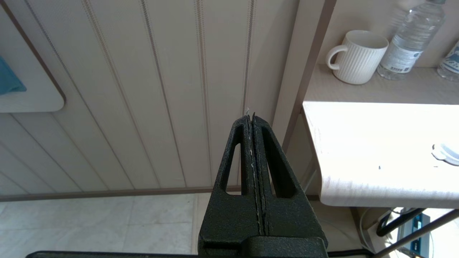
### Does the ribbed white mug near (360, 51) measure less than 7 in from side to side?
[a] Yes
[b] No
a

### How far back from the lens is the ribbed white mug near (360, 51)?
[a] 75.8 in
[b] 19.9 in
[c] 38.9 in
b

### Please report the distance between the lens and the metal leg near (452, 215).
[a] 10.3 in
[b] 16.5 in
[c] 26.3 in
c

